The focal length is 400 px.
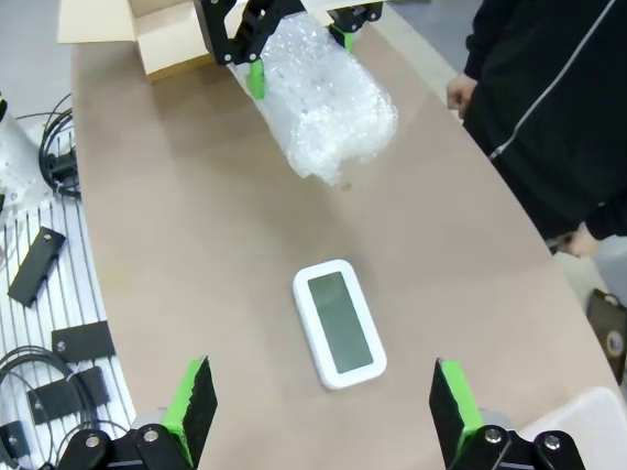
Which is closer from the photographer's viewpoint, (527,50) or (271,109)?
(271,109)

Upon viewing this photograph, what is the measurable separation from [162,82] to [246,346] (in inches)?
18.76

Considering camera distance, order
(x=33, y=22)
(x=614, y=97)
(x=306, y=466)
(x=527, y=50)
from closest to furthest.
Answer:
(x=306, y=466), (x=614, y=97), (x=527, y=50), (x=33, y=22)

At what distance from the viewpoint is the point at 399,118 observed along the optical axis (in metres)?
0.618

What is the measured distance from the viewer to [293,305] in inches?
18.49

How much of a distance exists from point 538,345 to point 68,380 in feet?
2.252

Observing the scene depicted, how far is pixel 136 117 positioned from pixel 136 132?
0.036 meters

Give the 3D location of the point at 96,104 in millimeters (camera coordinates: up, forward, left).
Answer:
(235, 605, 378)

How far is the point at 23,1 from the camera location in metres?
2.430

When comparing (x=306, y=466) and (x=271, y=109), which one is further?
(x=306, y=466)

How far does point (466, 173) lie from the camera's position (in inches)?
22.79

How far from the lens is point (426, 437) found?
1.334 ft

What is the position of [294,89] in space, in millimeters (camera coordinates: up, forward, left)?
(103, 272, 13)

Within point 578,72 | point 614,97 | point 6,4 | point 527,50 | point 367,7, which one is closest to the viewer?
point 367,7

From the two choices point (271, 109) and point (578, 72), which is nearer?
point (271, 109)

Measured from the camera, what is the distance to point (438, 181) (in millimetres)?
567

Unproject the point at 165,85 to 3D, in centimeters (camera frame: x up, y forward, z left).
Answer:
(26.2, 62.8, 25.3)

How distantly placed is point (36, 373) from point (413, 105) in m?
0.778

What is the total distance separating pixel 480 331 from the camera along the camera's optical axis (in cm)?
46.8

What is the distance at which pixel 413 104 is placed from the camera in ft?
2.092

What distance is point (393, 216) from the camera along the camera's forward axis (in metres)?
0.534

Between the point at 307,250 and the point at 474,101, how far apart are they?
18.30 inches

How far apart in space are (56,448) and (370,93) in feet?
2.142
